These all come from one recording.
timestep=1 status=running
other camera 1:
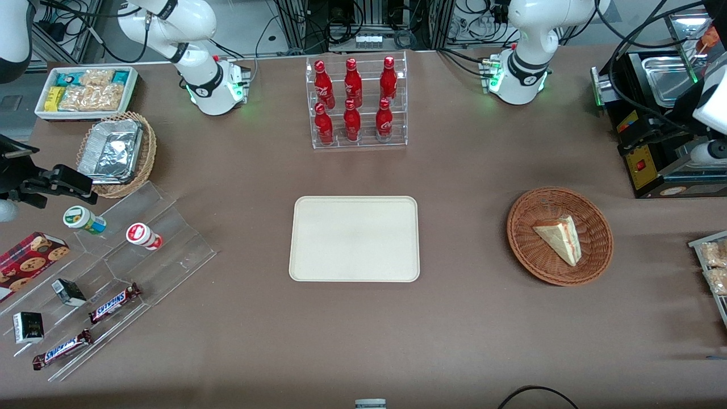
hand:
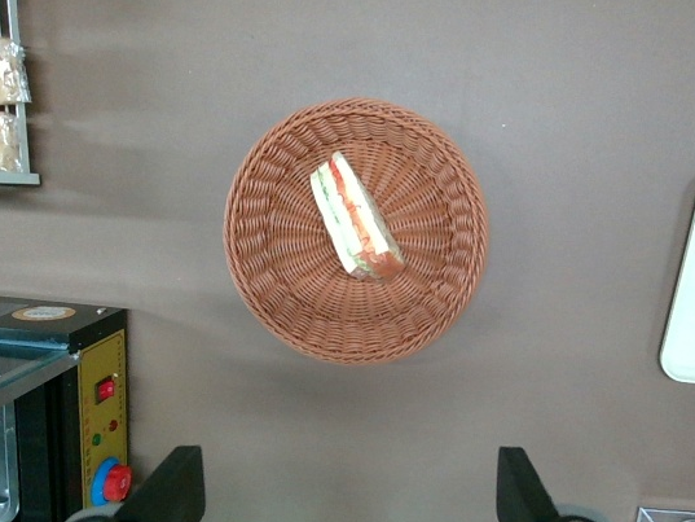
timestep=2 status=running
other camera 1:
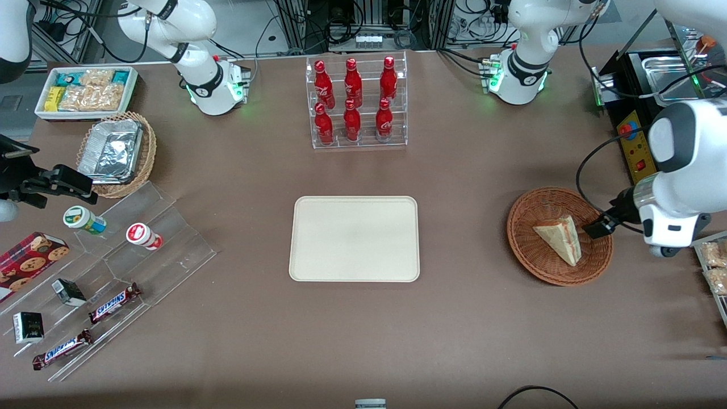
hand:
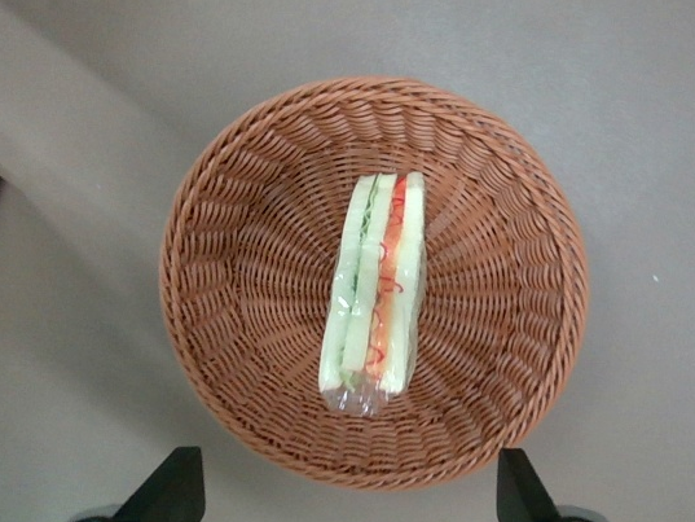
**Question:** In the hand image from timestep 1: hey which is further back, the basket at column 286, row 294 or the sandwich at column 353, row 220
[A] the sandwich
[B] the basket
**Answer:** B

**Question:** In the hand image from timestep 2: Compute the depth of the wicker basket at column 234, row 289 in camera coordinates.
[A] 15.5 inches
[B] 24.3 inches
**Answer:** A

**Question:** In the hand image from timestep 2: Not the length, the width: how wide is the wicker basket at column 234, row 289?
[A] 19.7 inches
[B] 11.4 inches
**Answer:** B

